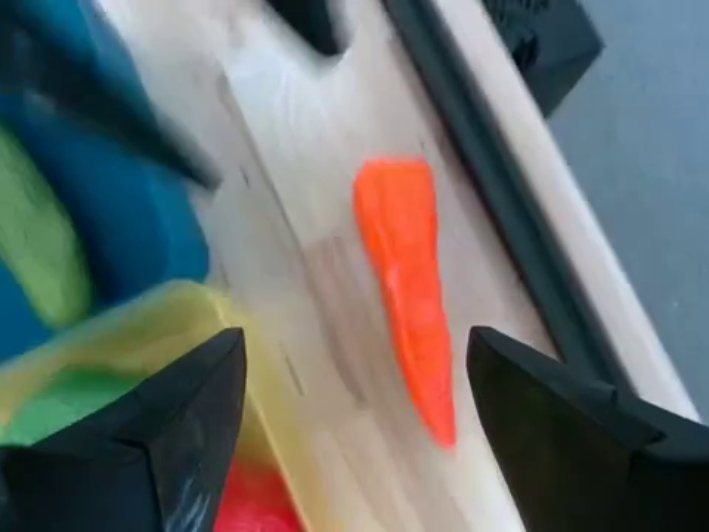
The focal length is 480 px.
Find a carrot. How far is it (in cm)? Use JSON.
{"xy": [409, 325], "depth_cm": 22.7}
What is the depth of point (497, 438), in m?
0.092
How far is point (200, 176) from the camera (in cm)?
10.4
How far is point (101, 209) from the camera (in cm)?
28.4
